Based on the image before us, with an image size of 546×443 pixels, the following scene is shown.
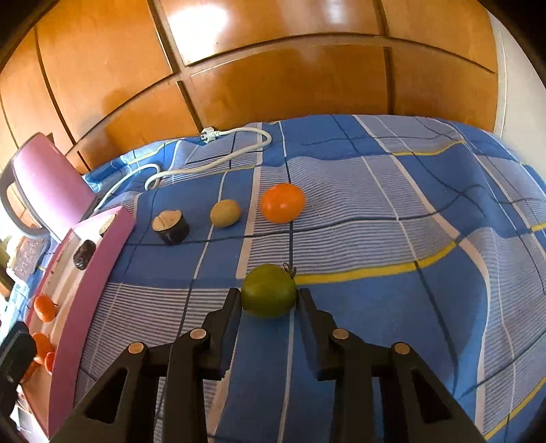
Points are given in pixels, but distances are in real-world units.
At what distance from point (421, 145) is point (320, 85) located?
20.7 centimetres

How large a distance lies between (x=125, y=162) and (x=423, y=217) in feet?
1.81

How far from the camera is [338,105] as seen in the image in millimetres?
324

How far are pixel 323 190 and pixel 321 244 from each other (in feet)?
0.21

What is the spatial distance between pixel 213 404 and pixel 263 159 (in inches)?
10.19

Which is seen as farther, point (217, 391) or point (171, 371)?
point (217, 391)

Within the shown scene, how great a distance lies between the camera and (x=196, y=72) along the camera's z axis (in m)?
0.28

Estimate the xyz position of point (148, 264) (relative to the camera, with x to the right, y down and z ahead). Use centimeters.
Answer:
(-12.0, 2.7, 18.5)

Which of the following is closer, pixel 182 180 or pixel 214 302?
pixel 214 302

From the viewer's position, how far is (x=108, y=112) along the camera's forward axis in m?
0.31

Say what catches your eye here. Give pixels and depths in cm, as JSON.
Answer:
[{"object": "orange fruit", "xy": [282, 203], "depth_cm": 16.7}, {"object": "small yellow fruit", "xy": [225, 213], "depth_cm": 18.6}, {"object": "green fruit", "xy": [269, 290], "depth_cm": 11.1}, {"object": "blue checked cloth", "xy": [392, 307], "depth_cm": 11.0}]

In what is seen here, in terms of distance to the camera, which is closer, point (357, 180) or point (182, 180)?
point (357, 180)

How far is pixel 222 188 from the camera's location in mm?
232

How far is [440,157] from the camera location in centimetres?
19.0

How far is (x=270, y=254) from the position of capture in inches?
6.42

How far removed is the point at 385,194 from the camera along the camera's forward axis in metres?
0.18

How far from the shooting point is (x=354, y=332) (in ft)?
0.35

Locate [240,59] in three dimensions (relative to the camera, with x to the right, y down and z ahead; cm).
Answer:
(-4.8, -31.3, 26.6)
